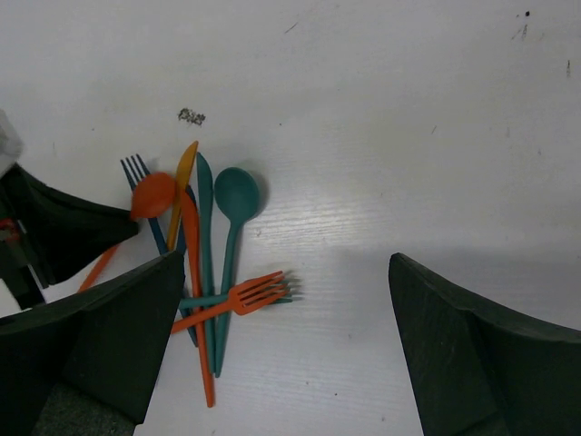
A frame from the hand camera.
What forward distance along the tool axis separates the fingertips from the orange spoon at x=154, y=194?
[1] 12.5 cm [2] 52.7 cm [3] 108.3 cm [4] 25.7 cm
1
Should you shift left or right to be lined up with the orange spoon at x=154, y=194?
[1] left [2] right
1
